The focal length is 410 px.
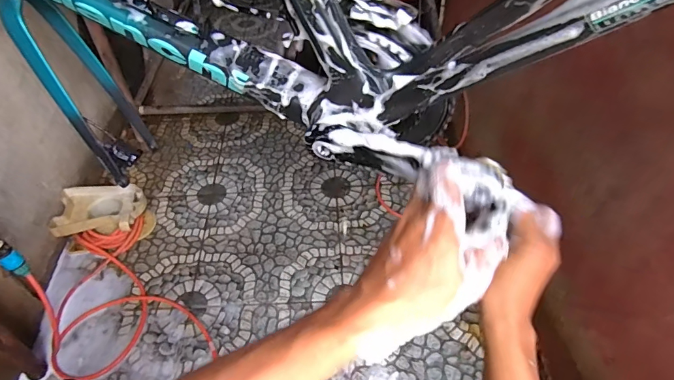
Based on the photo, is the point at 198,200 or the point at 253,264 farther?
the point at 198,200

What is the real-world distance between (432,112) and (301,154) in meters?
0.953

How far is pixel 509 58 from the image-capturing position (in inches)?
11.82

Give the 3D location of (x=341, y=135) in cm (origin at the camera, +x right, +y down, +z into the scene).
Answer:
(0.4, -5.5, 42.8)

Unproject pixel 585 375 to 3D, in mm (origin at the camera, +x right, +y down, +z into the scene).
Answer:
(447, 335, 773)

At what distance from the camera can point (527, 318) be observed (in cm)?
43.4

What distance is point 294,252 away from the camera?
1141mm

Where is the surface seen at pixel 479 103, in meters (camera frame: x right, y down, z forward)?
(0.397, -0.242, 1.204)

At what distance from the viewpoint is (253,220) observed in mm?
1218

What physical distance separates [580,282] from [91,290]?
1130 mm

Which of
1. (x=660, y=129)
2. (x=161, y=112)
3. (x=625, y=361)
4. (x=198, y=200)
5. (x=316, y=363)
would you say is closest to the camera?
(x=316, y=363)

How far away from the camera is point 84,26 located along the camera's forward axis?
3.697 ft

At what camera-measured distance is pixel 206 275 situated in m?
1.094

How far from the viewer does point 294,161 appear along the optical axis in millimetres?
1391

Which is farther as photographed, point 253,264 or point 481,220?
point 253,264

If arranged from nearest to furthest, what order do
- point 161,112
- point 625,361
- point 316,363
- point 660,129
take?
1. point 316,363
2. point 660,129
3. point 625,361
4. point 161,112

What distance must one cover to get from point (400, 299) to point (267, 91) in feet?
0.970

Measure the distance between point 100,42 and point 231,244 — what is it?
71.3 cm

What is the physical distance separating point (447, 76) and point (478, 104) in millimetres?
932

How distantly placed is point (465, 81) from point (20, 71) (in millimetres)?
1130

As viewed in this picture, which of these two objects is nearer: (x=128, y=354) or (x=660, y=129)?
(x=660, y=129)

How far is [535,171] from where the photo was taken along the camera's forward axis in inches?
35.68

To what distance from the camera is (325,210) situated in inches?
48.85
